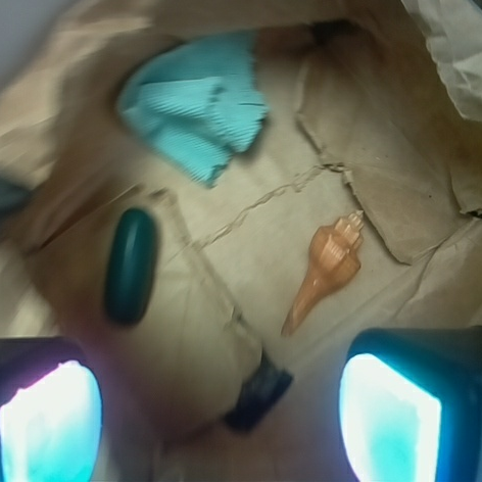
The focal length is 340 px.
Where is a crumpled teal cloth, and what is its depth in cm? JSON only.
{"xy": [199, 102], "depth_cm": 19.0}
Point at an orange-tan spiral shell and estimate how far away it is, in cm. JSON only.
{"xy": [328, 269], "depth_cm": 19.2}
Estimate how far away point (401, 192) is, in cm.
21.2
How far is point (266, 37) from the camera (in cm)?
21.4
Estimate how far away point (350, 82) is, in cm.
21.9
